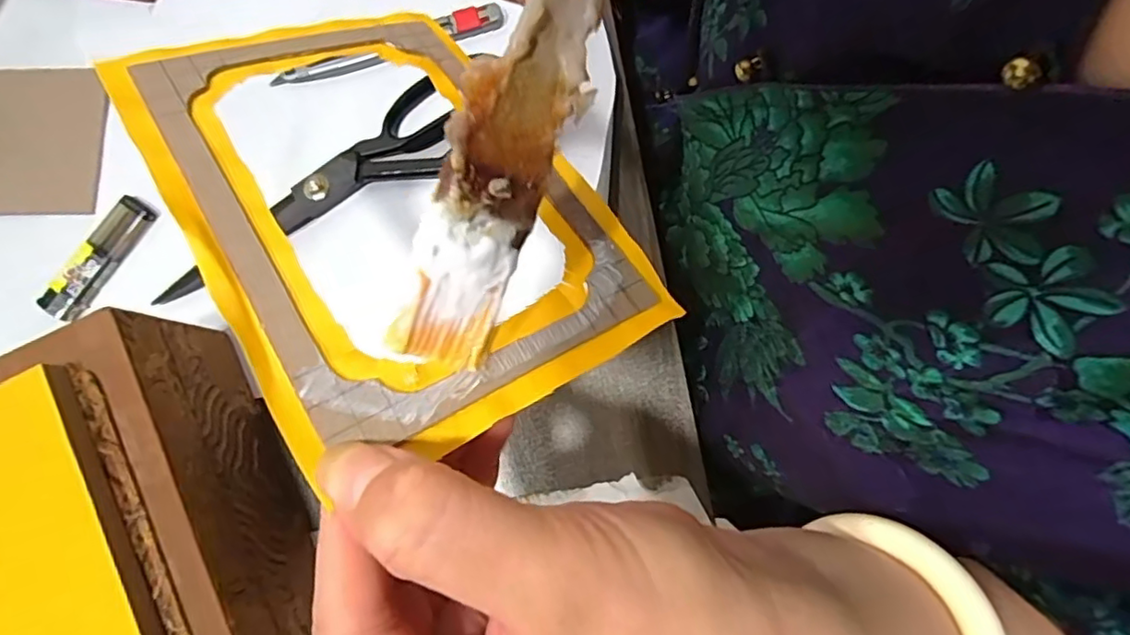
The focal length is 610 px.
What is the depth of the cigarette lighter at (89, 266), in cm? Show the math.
Edge pixels: (143, 202), (52, 317)
Physical size ≈ 9.0 cm
Size in the image = √((143 − 52)² + (317 − 202)²) = 147 px
Depth = focal length × physical size / size in the image = 610 × 9.0 / 147 = 37.3 cm
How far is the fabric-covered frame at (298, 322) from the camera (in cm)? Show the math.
Edge pixels: (251, 34), (461, 447)
Physical size ≈ 13.4 cm
Size in the image = √((461 − 251)² + (447 − 34)²) = 463 px
Depth = focal length × physical size / size in the image = 610 × 13.4 / 463 = 17.7 cm
